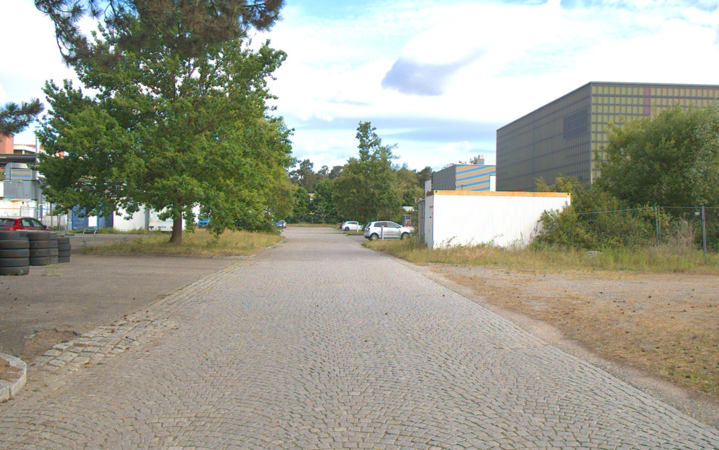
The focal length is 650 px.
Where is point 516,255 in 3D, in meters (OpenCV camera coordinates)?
(6.21, 1.16, 25.76)

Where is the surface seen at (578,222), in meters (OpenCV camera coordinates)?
(9.47, -0.09, 28.14)

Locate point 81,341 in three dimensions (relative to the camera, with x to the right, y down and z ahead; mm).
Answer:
(-3499, 1398, 8144)

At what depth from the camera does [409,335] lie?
8.80m

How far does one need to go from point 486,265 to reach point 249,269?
809 cm

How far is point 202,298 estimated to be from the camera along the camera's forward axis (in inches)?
519

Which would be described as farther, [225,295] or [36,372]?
[225,295]

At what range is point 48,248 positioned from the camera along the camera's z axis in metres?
20.7

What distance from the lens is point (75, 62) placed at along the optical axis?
8252 mm

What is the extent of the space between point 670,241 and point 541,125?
2731 centimetres

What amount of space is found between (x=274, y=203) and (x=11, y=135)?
43.0 m

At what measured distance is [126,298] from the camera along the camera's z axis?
1255 cm

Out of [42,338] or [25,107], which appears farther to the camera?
[25,107]

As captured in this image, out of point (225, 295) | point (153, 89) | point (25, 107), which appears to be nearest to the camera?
point (25, 107)

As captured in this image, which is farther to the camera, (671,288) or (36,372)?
(671,288)

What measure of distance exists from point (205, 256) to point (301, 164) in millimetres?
5765

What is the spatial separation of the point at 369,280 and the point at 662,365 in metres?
10.5

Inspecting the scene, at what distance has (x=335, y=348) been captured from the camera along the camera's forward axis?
8.03 meters

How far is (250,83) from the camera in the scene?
28769 millimetres

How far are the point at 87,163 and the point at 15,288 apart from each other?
1331cm

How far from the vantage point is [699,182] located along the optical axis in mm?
27102

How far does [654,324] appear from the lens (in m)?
10.2

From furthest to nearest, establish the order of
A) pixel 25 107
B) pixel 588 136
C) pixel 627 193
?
pixel 588 136, pixel 627 193, pixel 25 107
